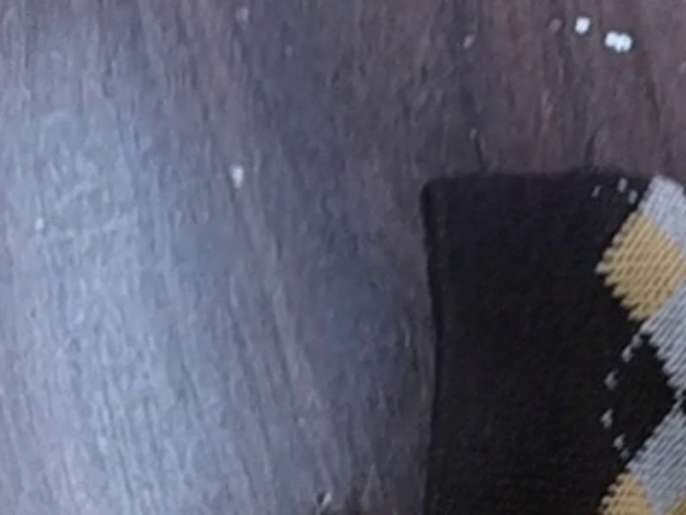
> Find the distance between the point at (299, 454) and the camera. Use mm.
approx. 107 millimetres
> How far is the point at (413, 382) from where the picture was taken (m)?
approx. 0.109 metres
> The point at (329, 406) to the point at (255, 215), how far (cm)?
approx. 3.1 centimetres
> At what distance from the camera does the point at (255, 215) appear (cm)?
approx. 11.4 centimetres
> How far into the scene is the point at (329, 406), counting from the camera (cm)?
approx. 10.8 centimetres
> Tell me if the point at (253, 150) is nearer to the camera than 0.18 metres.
yes
